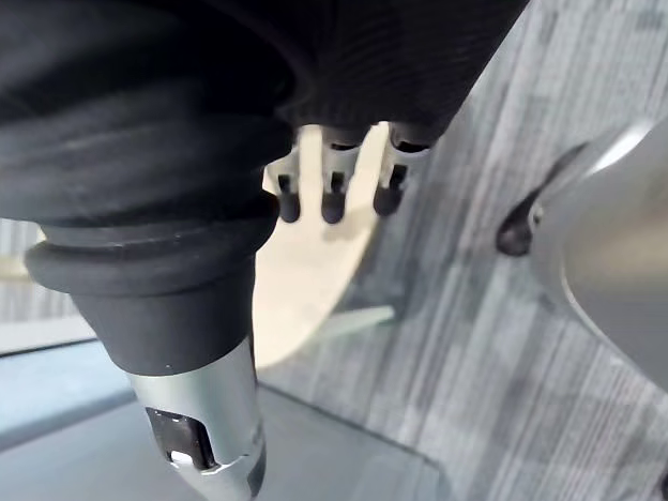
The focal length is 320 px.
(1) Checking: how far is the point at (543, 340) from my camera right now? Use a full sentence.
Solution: Along the camera's viewing axis, the point at (543, 340) is 21 inches out.
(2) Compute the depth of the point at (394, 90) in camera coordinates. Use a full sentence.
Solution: Relative to the camera, the point at (394, 90) sits at a depth of 3 inches.
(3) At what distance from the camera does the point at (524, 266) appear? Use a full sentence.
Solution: The estimated depth of the point at (524, 266) from the camera is 22 inches.
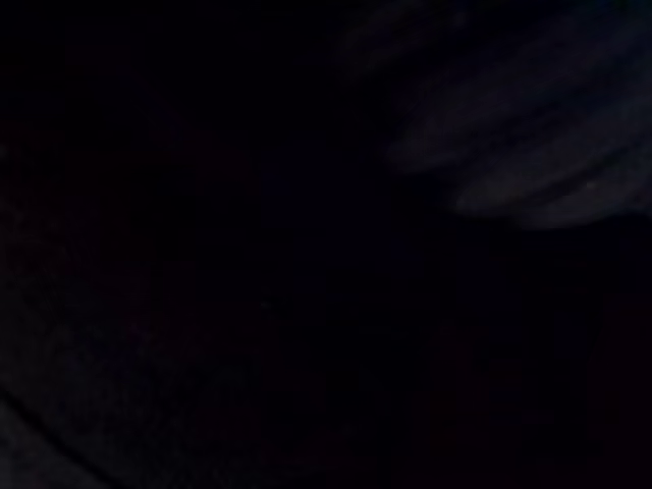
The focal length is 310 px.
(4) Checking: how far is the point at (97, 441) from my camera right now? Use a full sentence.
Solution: Along the camera's viewing axis, the point at (97, 441) is 2 inches out.
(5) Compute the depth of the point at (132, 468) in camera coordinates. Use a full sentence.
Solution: Relative to the camera, the point at (132, 468) sits at a depth of 2 inches.
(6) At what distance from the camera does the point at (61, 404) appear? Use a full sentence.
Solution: The estimated depth of the point at (61, 404) from the camera is 2 inches.
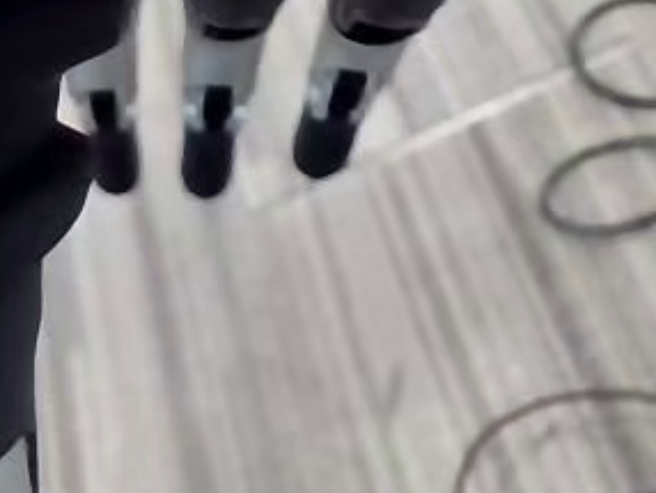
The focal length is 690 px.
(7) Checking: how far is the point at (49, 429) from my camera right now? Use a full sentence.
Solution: Along the camera's viewing axis, the point at (49, 429) is 26 inches out.
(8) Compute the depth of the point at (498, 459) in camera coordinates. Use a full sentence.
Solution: Relative to the camera, the point at (498, 459) sits at a depth of 20 inches.
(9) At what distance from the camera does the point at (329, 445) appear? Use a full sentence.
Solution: The estimated depth of the point at (329, 445) from the camera is 22 inches.
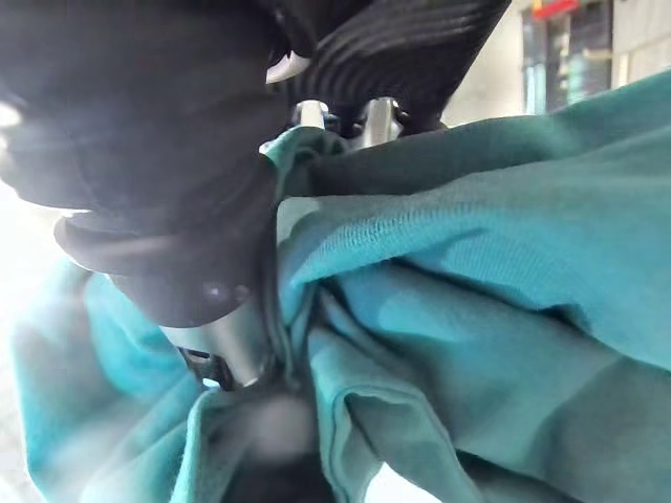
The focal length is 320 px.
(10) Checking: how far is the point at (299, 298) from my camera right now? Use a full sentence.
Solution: Along the camera's viewing axis, the point at (299, 298) is 3 inches out.
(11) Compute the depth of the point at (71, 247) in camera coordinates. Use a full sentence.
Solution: Relative to the camera, the point at (71, 247) sits at a depth of 2 inches.
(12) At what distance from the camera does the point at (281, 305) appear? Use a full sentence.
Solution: The estimated depth of the point at (281, 305) from the camera is 3 inches.
